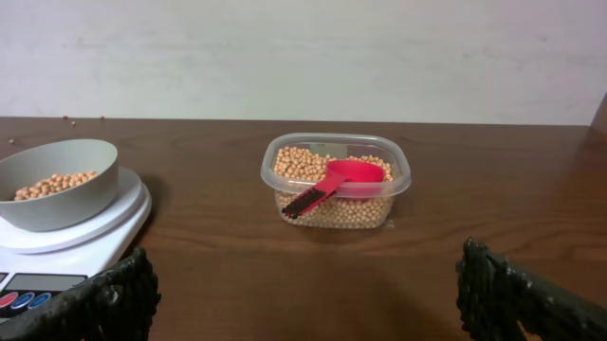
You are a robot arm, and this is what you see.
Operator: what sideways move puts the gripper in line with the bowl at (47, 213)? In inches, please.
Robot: It comes to 8.8 in left.
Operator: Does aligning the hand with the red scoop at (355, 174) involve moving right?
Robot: yes
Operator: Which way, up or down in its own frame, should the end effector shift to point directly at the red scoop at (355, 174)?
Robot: It's down.
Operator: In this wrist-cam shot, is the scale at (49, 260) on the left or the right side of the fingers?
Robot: I'm going with left.
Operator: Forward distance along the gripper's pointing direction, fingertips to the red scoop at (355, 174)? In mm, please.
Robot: About 227 mm.
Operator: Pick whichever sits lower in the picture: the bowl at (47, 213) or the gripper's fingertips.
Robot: The gripper's fingertips are lower in the picture.
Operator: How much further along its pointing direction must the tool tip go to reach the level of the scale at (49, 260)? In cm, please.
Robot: Estimated 14.8 cm.
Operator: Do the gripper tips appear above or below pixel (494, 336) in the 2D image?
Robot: The gripper tips appear above pixel (494, 336) in the 2D image.
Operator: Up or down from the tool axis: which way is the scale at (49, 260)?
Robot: You'd move down.
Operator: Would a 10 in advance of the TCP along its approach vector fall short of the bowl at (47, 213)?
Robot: no
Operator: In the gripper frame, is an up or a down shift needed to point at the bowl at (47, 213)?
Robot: It's down in the gripper's frame.
